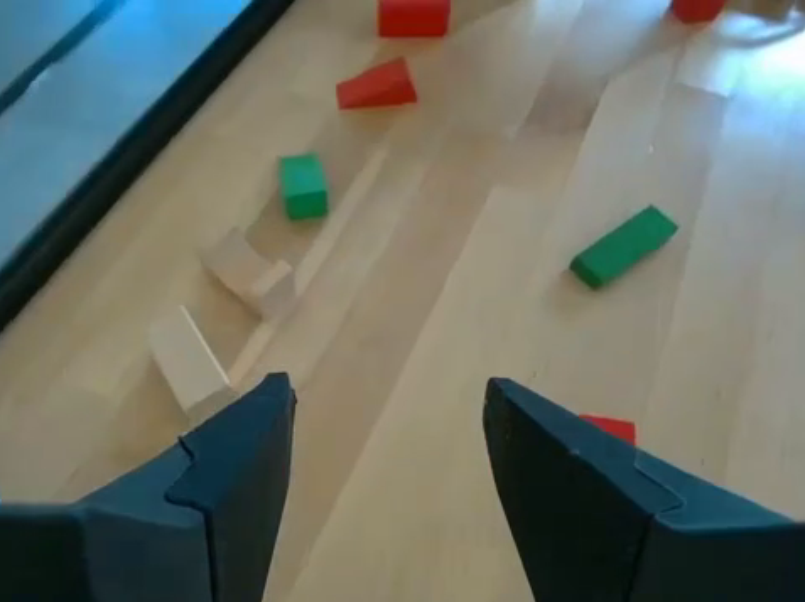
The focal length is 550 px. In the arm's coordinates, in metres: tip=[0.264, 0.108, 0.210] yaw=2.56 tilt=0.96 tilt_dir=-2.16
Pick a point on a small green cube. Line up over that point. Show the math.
Small green cube: pixel (304, 186)
Where the gripper would land: (357, 579)
Gap right in the picture ≈ -0.036 m
Gap up in the picture ≈ 0.243 m
Picture right, in the arm's axes = (cos(yaw), sin(yaw)) = (cos(2.56), sin(2.56)) = (-0.836, 0.549)
Picture up, in the arm's axes = (-sin(yaw), cos(yaw)) = (-0.549, -0.836)
Move = gap right × picture right + gap up × picture up = -0.036 × (-0.836, 0.549) + 0.243 × (-0.549, -0.836) = (-0.103, -0.223) m
New position = tip + move = (0.264, 0.108) + (-0.103, -0.223) = (0.161, -0.115) m
Distance to move = √((-0.103)² + (-0.223)²) = 0.246 m
Lined up to begin with (within 0.02 m)? 0.246 ≥ 0.02, so no
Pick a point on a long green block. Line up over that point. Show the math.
Long green block: pixel (637, 238)
Where the gripper would land: (357, 579)
Gap right in the picture ≈ 0.192 m
Gap up in the picture ≈ 0.204 m
Picture right, in the arm's axes = (cos(yaw), sin(yaw)) = (cos(2.56), sin(2.56)) = (-0.836, 0.549)
Picture up, in the arm's axes = (-sin(yaw), cos(yaw)) = (-0.549, -0.836)
Move = gap right × picture right + gap up × picture up = 0.192 × (-0.836, 0.549) + 0.204 × (-0.549, -0.836) = (-0.273, -0.065) m
New position = tip + move = (0.264, 0.108) + (-0.273, -0.065) = (-0.009, 0.043) m
Distance to move = √((-0.273)² + (-0.065)²) = 0.281 m
Lined up to begin with (within 0.02 m)? 0.281 ≥ 0.02, so no
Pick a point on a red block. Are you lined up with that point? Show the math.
Red block: pixel (382, 86)
Where the gripper would land: (357, 579)
Gap right in the picture ≈ 0.024 m
Gap up in the picture ≈ 0.357 m
Picture right, in the arm's axes = (cos(yaw), sin(yaw)) = (cos(2.56), sin(2.56)) = (-0.836, 0.549)
Picture up, in the arm's axes = (-sin(yaw), cos(yaw)) = (-0.549, -0.836)
Move = gap right × picture right + gap up × picture up = 0.024 × (-0.836, 0.549) + 0.357 × (-0.549, -0.836) = (-0.216, -0.285) m
New position = tip + move = (0.264, 0.108) + (-0.216, -0.285) = (0.048, -0.177) m
Distance to move = √((-0.216)² + (-0.285)²) = 0.358 m
Lined up (within 0.02 m)? 0.358 ≥ 0.02, so no
